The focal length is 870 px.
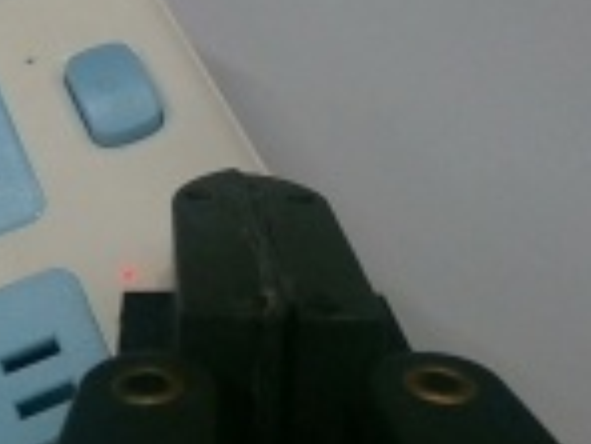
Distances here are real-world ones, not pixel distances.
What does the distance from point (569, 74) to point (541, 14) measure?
0.053 ft

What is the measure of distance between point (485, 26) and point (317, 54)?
3.5 centimetres

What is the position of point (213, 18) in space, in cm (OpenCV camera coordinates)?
(-1.7, -4.2, 17.8)

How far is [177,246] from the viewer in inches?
3.48

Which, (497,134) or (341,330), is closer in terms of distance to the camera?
(341,330)

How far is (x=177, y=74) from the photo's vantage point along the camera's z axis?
13.2 centimetres

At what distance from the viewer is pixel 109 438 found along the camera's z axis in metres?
0.065

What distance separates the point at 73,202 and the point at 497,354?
7.1 centimetres

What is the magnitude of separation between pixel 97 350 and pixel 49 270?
0.045 ft

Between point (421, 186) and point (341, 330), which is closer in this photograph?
point (341, 330)

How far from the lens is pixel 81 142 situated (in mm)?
124

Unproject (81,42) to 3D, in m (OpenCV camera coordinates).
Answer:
(-0.034, -0.029, 0.134)

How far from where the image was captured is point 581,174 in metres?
0.163

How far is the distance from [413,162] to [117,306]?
0.238 feet

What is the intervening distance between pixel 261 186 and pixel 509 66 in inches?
3.57

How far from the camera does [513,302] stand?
0.148 m

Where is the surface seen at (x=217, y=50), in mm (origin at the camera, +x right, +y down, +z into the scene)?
(-16, -34, 173)

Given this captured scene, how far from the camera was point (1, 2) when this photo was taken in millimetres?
138

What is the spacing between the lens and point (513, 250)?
0.153 metres

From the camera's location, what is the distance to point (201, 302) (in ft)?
0.260
